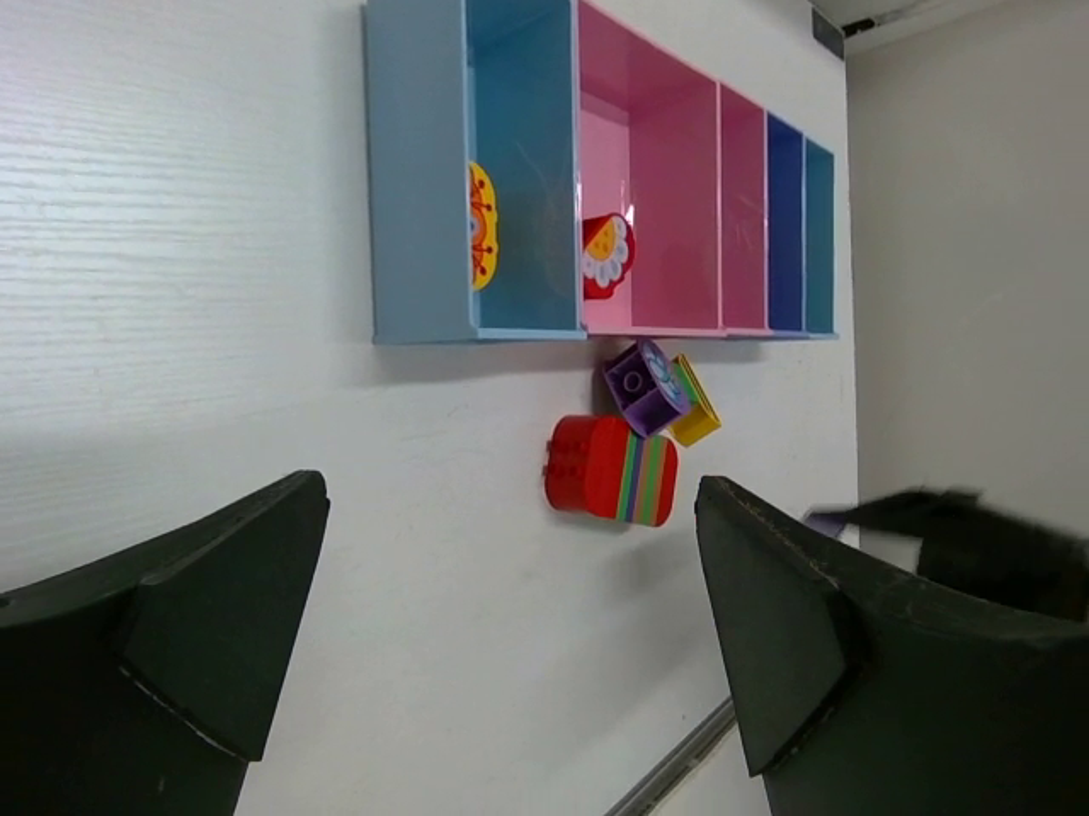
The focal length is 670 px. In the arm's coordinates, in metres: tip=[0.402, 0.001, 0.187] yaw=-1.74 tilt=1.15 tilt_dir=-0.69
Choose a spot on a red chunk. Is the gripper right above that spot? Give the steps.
Red chunk: pixel (608, 471)
Spot straight below the gripper: (195, 463)
Error right in the picture: about 0.236 m
Error up in the picture: about -0.010 m
Picture right, in the arm's axes = (cos(yaw), sin(yaw)) = (cos(-1.74), sin(-1.74)) = (-0.168, -0.986)
Picture up, in the arm's axes = (-sin(yaw), cos(yaw)) = (0.986, -0.168)
Move = error right * picture right + error up * picture up = 0.236 * (-0.168, -0.986) + (-0.010) * (0.986, -0.168) = (-0.050, -0.231) m
New position = tip + move = (0.402, 0.001) + (-0.050, -0.231) = (0.352, -0.230) m
Distance to move = sqrt((-0.050)^2 + (-0.231)^2) = 0.236 m
Lined up (within 0.02 m)? 0.236 >= 0.02, so no
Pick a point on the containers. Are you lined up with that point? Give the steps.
Containers: pixel (417, 170)
Spot straight below the gripper: (195, 463)
Error right in the picture: about 0.075 m
Error up in the picture: about 0.131 m
Picture right, in the arm's axes = (cos(yaw), sin(yaw)) = (cos(-1.74), sin(-1.74)) = (-0.168, -0.986)
Picture up, in the arm's axes = (-sin(yaw), cos(yaw)) = (0.986, -0.168)
Move = error right * picture right + error up * picture up = 0.075 * (-0.168, -0.986) + 0.131 * (0.986, -0.168) = (0.117, -0.096) m
New position = tip + move = (0.402, 0.001) + (0.117, -0.096) = (0.519, -0.095) m
Distance to move = sqrt(0.117^2 + (-0.096)^2) = 0.151 m
Lined up (within 0.02 m)? 0.151 >= 0.02, so no
